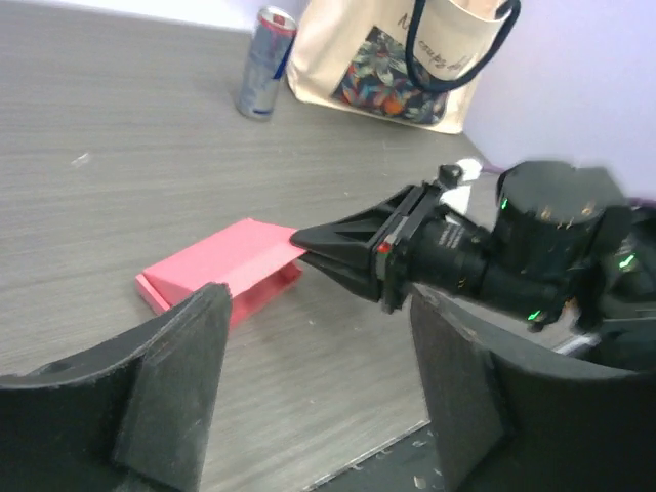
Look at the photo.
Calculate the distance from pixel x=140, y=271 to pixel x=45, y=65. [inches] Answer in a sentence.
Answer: As the crow flies, pixel x=140, y=271 to pixel x=45, y=65 is 12.5 in.
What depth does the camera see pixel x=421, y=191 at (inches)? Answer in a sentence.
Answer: The image puts pixel x=421, y=191 at a depth of 13.6 in.
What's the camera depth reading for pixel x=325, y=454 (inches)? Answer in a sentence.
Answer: Relative to the camera, pixel x=325, y=454 sits at a depth of 12.7 in.
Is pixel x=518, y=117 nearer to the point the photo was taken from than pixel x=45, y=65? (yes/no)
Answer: No.
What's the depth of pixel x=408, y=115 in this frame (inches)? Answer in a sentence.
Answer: Pixel x=408, y=115 lies at roughly 27.2 in from the camera.
